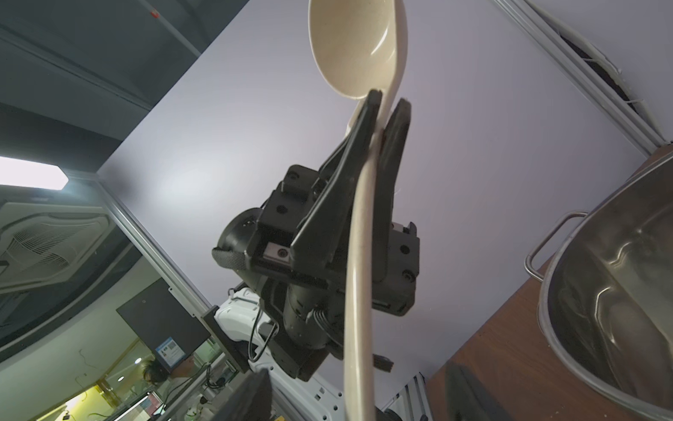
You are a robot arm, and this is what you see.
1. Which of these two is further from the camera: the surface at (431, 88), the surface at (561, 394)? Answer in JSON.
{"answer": "surface at (431, 88)"}
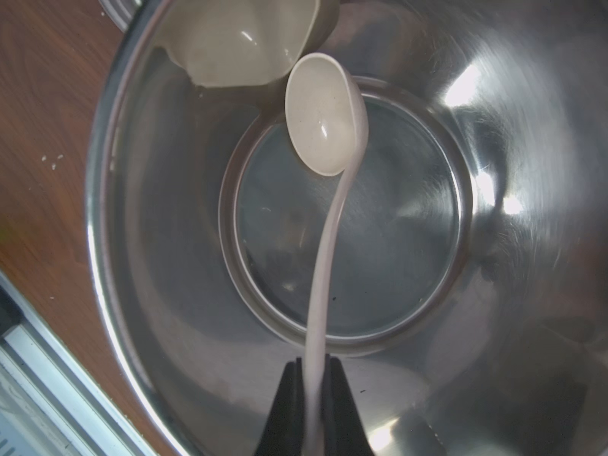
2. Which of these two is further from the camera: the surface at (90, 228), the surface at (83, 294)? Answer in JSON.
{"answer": "surface at (83, 294)"}
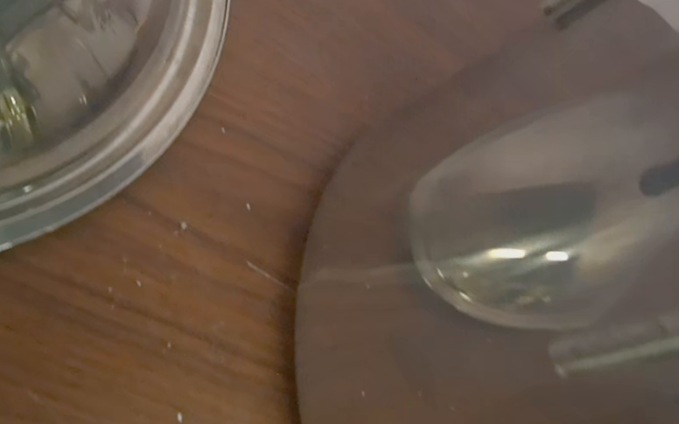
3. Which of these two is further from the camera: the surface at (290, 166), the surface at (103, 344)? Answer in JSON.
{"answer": "surface at (290, 166)"}
